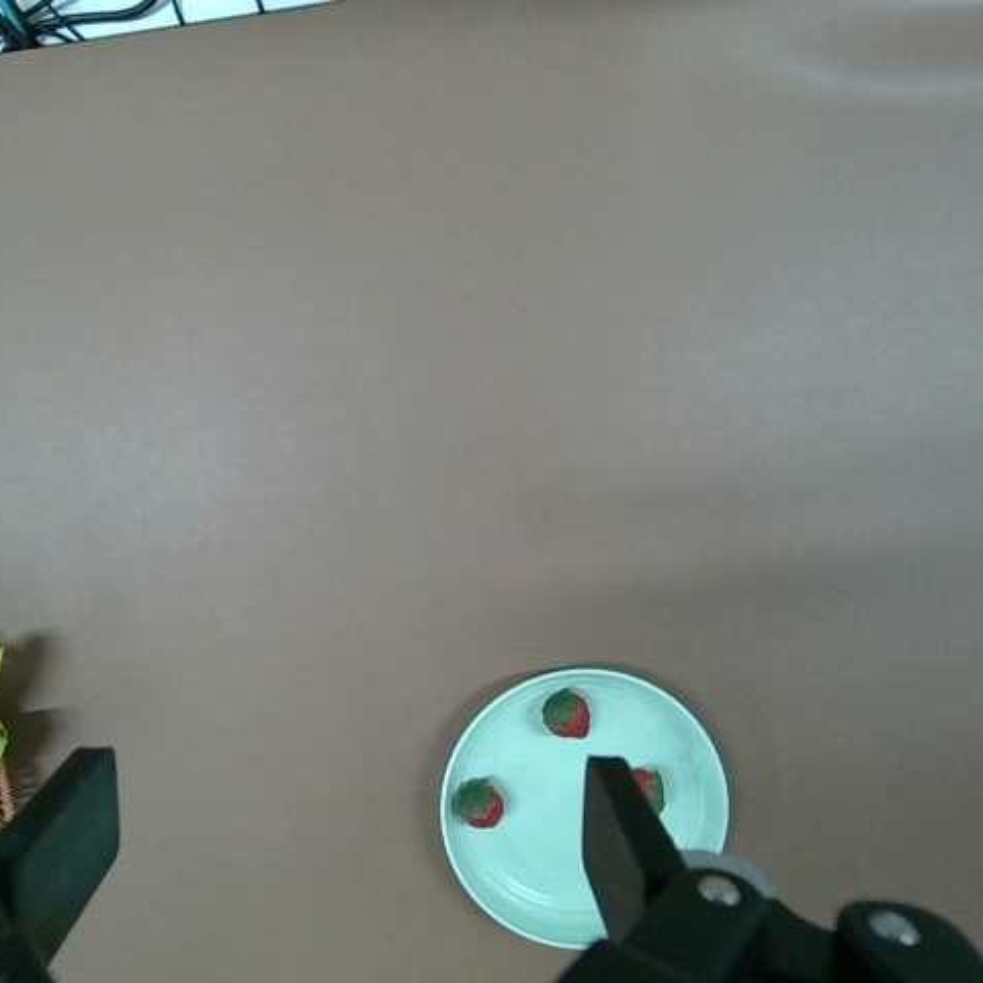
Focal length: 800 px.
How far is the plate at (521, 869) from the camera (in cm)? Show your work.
Actual span ~ 20.2 cm
Opposite edges: (460, 883), (691, 713)
Span in pixels = sqrt((691 - 460)**2 + (883 - 713)**2) = 287 px
Depth = focal length * actual span / span in pixels = 800 * 20.2 / 287 = 56.3 cm
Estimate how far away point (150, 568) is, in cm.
57.7
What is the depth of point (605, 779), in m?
0.139
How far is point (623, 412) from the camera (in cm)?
56.2
